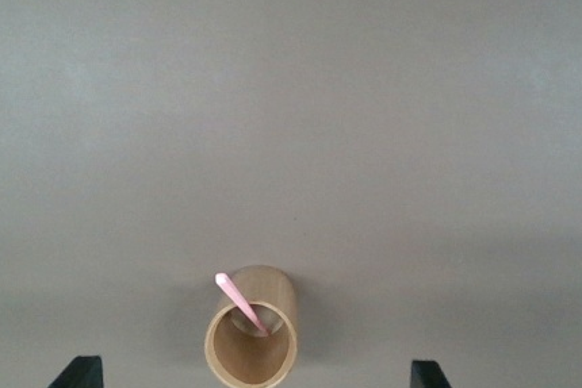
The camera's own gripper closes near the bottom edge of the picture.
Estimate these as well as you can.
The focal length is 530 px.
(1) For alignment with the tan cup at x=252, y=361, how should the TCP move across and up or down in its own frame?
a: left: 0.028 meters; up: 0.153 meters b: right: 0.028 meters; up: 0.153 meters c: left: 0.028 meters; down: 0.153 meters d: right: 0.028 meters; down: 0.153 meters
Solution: c
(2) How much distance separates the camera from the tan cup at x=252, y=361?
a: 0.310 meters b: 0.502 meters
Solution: b
